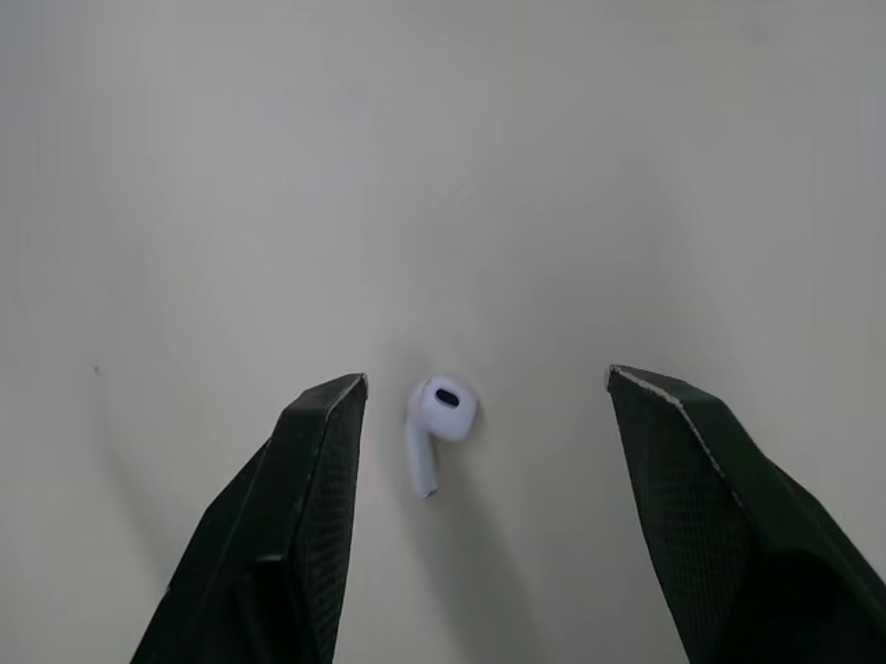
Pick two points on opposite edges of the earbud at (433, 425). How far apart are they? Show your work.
Real span: about 2.5 cm
Endpoints: (410, 467), (457, 383)
Apparent span = sqrt((457 - 410)^2 + (467 - 383)^2) = 96 px
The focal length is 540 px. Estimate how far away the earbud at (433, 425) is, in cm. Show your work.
Depth = focal length * real span / apparent span = 540 * 2.5 / 96 = 14.1 cm
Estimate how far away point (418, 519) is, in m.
0.14
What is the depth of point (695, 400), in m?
0.08
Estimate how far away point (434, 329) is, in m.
0.14
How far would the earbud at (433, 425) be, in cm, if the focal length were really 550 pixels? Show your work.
Depth = focal length * real span / apparent span = 550 * 2.5 / 96 = 14.3 cm
